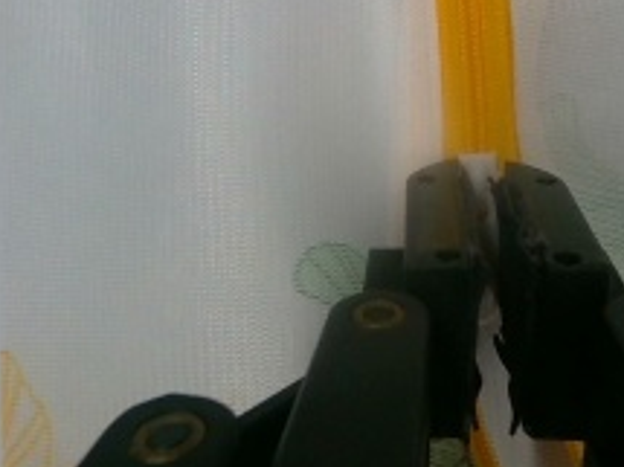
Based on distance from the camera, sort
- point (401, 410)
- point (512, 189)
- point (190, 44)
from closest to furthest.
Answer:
point (401, 410)
point (512, 189)
point (190, 44)

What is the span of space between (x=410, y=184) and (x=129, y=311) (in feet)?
0.22

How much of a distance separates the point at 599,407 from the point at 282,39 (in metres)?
0.09

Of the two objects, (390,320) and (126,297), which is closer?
(390,320)

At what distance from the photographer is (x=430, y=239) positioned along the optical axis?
0.263 feet

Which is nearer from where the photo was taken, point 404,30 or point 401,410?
point 401,410

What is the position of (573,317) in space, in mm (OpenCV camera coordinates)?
(31, 10, 72)

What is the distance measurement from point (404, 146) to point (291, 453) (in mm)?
67

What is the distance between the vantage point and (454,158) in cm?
10.4

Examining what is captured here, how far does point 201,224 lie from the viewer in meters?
0.13

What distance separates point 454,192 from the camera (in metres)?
0.09

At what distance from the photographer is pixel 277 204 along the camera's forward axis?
12.5 centimetres

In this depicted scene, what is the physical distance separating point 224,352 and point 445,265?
6.7 centimetres

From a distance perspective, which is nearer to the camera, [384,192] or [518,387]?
[518,387]

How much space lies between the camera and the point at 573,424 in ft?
0.25

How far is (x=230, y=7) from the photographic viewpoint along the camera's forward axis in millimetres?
124

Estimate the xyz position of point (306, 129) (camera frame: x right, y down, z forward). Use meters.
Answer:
(-0.001, -0.019, 0.116)

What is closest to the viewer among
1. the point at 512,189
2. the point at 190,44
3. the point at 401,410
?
the point at 401,410

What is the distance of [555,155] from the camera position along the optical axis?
107mm

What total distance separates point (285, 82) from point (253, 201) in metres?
0.02

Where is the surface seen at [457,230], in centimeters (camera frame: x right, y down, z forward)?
(1.9, 0.0, 8.1)

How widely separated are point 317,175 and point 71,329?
0.06m

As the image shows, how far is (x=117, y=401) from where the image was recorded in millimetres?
137
